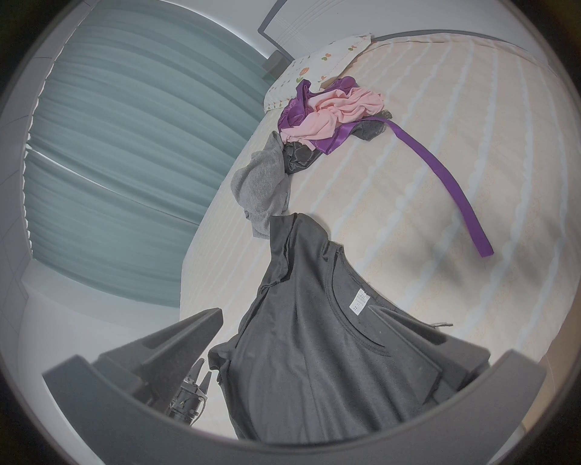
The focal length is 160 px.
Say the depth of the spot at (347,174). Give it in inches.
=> 11.1in
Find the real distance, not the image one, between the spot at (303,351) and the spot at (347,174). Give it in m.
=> 0.326m
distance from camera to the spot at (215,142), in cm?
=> 118.4cm
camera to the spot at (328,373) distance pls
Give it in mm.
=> 177mm
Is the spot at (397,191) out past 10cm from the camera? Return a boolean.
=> True
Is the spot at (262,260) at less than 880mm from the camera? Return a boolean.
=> True
